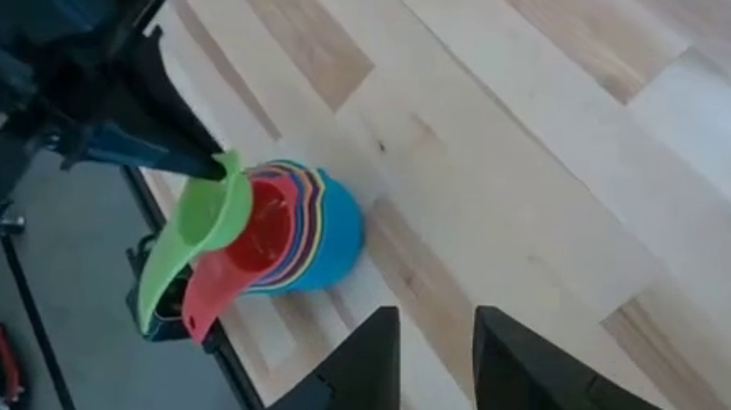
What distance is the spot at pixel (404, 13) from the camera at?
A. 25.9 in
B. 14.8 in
B.

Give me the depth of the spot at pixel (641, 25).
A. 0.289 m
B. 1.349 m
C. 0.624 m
A.

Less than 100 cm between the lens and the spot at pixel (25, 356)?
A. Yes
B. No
B.

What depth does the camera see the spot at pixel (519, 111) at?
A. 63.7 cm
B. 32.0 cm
B.

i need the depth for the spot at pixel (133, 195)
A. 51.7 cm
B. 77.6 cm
A.

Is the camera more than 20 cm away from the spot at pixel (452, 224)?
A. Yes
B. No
A.

